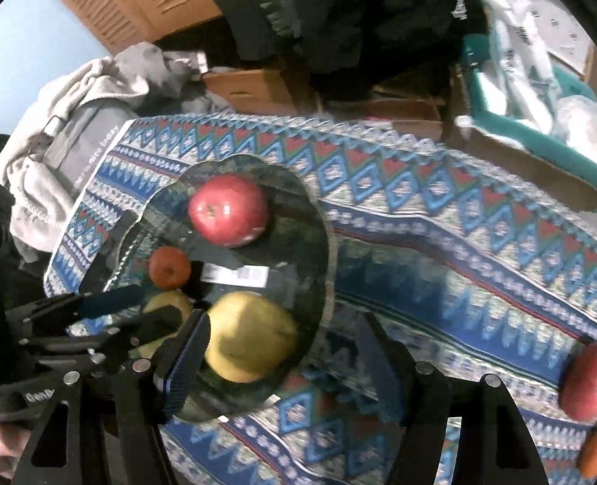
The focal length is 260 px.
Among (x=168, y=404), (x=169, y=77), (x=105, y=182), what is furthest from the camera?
(x=169, y=77)

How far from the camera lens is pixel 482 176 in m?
0.181

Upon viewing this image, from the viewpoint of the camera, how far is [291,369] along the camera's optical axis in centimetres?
14.6

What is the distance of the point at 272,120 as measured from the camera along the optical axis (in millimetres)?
281

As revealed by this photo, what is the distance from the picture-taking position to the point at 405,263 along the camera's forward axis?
0.176 m

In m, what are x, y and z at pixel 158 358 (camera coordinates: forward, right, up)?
(0.073, -0.048, -0.040)

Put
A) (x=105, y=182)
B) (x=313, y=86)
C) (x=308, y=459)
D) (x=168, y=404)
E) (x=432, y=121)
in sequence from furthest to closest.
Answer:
(x=313, y=86), (x=432, y=121), (x=105, y=182), (x=308, y=459), (x=168, y=404)

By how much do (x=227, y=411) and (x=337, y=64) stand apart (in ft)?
1.633

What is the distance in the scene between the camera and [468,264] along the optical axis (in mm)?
169

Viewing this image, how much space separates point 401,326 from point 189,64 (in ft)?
2.884

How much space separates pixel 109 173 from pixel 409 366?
1.650 feet

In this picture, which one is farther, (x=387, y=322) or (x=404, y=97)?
(x=404, y=97)

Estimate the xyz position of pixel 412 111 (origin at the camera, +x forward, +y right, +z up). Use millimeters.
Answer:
(533, 287, 323)

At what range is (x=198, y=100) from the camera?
0.714 m

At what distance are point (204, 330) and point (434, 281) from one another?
0.155m

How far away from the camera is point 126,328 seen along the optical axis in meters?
0.112

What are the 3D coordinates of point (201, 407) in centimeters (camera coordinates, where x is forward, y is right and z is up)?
(15.5, -7.2, -12.4)

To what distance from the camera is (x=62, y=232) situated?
0.351 m

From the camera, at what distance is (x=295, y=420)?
16.5 centimetres

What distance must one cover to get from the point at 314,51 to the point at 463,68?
0.864 ft

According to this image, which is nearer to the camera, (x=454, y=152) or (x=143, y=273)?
(x=454, y=152)

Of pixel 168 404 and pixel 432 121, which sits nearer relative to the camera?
pixel 168 404

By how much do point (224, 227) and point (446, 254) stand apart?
17.7 centimetres
